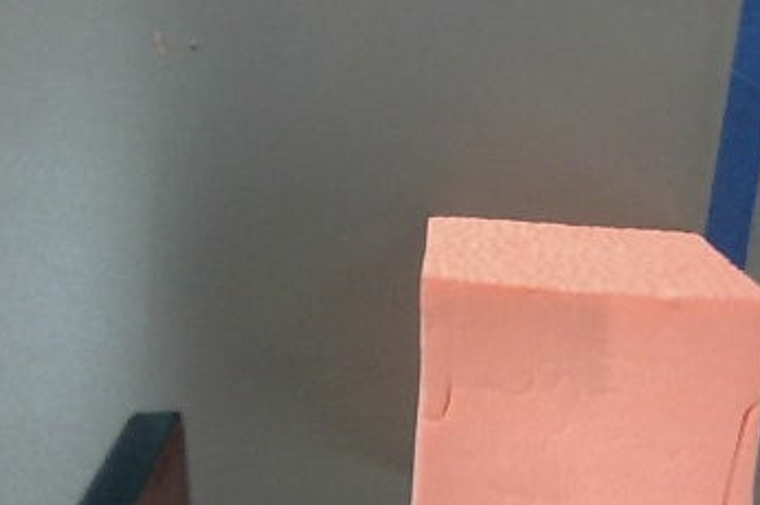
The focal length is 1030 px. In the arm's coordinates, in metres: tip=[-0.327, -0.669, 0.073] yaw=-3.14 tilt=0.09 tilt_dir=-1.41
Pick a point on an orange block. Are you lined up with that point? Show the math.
Orange block: at (591, 378)
Going straight down, the gripper lands at: (489, 411)
Offset right in the image ≈ 0.017 m
Offset up in the image ≈ 0.006 m
Image right, in the arm's axes = (cos(yaw), sin(yaw)) = (cos(-3.14), sin(-3.14)) = (-1.000, -0.002)
Image up, in the arm's axes = (-sin(yaw), cos(yaw)) = (0.002, -1.000)
Move = offset right · image right + offset up · image up = 0.017 · (-1.000, -0.002) + 0.006 · (0.002, -1.000) = (-0.017, -0.006) m
New position = tip + move = (-0.327, -0.669) + (-0.017, -0.006) = (-0.344, -0.675) m
Distance to move = √((-0.017)² + (-0.006)²) = 0.018 m
Lined up (within 0.02 m)? 0.018 < 0.02, so yes
